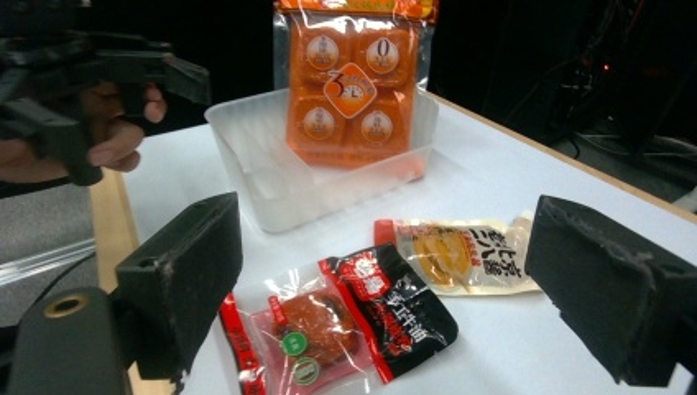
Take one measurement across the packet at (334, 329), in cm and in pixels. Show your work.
Real size ≈ 15.0 cm
Edge pixels: (237, 362), (435, 296)
Size in the image = sqrt((435 - 237)^2 + (362 - 296)^2) = 209 px
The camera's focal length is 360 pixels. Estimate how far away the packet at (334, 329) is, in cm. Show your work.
Depth = focal length * real size / size in the image = 360 * 15.0 / 209 = 25.8 cm
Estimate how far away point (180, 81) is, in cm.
25.5
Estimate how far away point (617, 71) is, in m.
1.730
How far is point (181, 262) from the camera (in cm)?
6.6
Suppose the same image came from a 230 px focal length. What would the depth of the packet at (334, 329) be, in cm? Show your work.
Depth = focal length * real size / size in the image = 230 * 15.0 / 209 = 16.5 cm
